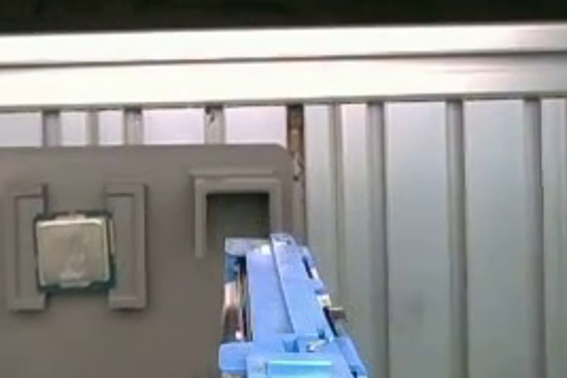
the small square silver chip near (x=75, y=245) physical width:
1.4 inches
the small square silver chip near (x=75, y=245) depth from viewpoint:
15.3 inches
